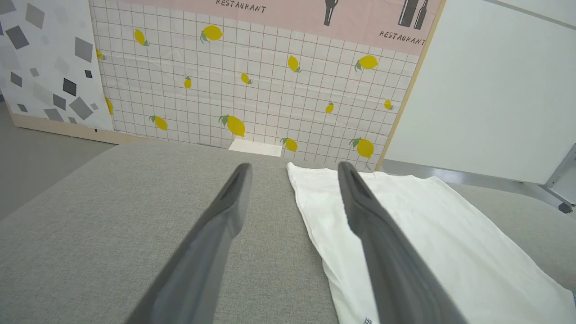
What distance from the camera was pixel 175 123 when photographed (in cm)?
101.8

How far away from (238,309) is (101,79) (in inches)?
44.83

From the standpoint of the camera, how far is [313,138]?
1.013 m

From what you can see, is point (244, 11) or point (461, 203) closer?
point (461, 203)

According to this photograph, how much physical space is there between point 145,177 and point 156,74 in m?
0.718

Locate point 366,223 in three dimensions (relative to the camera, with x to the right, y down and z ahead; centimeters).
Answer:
(3.1, 2.7, 8.7)

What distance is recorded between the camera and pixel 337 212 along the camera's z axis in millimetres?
351

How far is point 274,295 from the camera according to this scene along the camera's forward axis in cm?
23.4

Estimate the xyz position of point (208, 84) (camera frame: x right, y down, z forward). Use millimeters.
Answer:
(-328, -294, 918)

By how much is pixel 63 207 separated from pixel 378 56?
96.5cm

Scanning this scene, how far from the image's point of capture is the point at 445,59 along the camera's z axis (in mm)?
972

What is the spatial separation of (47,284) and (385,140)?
1.068 meters

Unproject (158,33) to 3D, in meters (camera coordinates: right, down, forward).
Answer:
(-0.492, -0.466, 0.828)

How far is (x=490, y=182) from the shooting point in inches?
50.75

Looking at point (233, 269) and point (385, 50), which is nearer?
point (233, 269)

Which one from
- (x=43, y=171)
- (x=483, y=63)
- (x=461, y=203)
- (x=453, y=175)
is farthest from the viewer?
(x=453, y=175)

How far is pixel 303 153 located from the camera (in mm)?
1054

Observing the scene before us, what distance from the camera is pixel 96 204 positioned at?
31.0 centimetres

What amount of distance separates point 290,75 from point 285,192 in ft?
2.065

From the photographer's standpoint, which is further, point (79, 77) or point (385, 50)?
point (79, 77)

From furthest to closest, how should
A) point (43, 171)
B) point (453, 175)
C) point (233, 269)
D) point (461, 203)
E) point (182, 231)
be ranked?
point (453, 175) > point (43, 171) > point (461, 203) > point (182, 231) > point (233, 269)

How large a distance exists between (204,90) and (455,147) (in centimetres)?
131.0

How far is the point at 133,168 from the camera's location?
1.308ft
